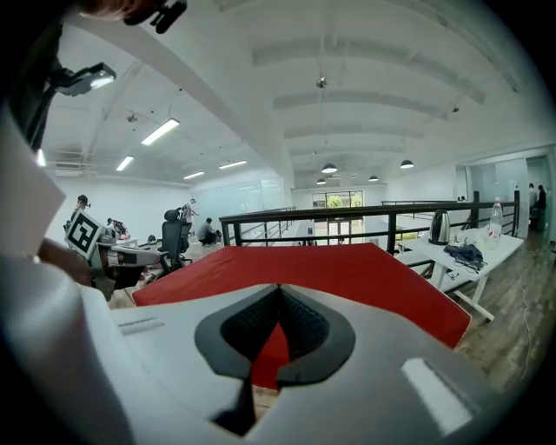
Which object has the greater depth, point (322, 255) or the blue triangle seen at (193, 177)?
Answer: Not in frame.
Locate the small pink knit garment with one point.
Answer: No small pink knit garment in view.
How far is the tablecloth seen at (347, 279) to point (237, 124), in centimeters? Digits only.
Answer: 198.3
